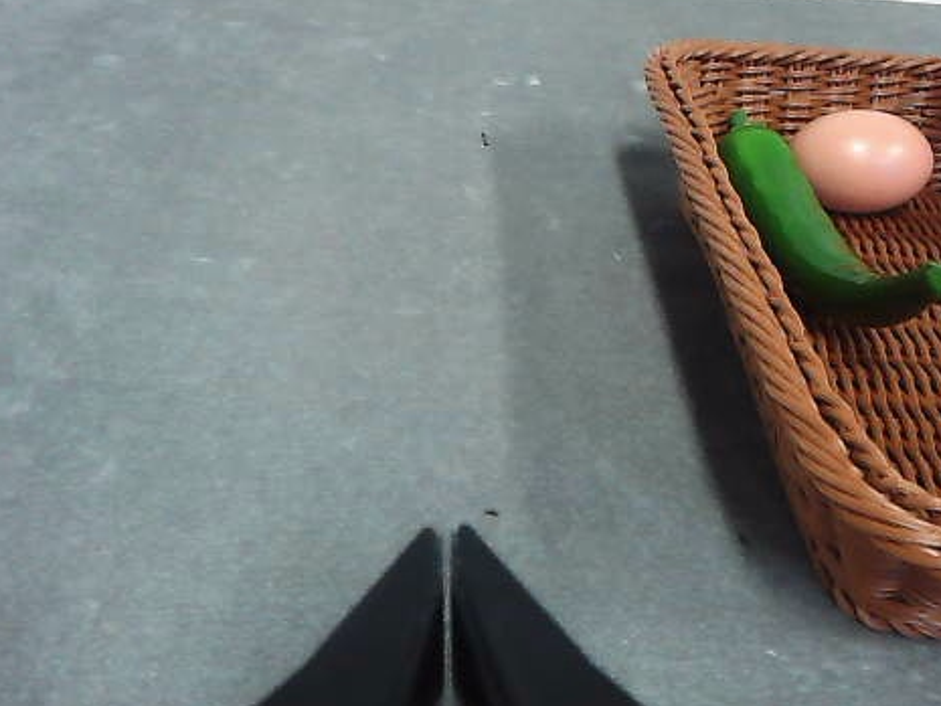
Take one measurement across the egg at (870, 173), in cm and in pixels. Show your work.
Physical size ≈ 4.5 cm
Edge pixels: (849, 109), (883, 211)
Size in the image = √((883 - 849)² + (211 - 109)²) = 108 px
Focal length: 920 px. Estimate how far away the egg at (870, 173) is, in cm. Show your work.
Depth = focal length × physical size / size in the image = 920 × 4.5 / 108 = 38.3 cm
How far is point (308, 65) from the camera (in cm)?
51.6
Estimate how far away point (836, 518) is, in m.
0.199
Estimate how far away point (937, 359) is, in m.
0.320
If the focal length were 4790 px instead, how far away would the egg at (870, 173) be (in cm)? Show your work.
Depth = focal length × physical size / size in the image = 4790 × 4.5 / 108 = 199.6 cm
